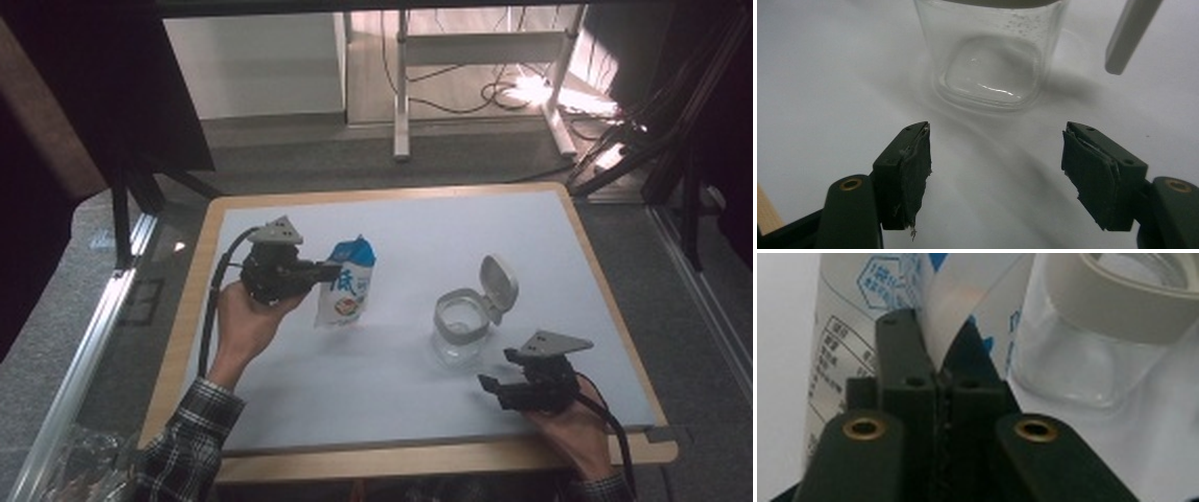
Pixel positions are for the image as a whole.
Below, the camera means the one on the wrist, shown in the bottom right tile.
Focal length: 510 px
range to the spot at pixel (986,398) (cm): 8.8
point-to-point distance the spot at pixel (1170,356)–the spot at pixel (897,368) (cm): 31.2
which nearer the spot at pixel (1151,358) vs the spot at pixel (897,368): spot at pixel (897,368)
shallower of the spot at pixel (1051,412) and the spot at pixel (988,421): spot at pixel (988,421)
